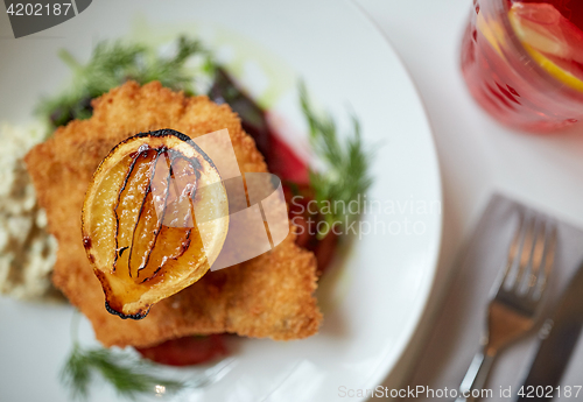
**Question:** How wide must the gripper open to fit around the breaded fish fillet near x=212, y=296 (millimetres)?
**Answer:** Best guess: 110 millimetres.

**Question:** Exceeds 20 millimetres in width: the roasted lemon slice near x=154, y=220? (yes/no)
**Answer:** yes

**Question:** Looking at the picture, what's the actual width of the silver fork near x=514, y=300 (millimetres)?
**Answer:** That'd be about 22 millimetres.

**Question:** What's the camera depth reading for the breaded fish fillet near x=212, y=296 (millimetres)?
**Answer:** About 263 millimetres from the camera.

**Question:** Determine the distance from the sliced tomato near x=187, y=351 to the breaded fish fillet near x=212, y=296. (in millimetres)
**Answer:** I get 39 millimetres.

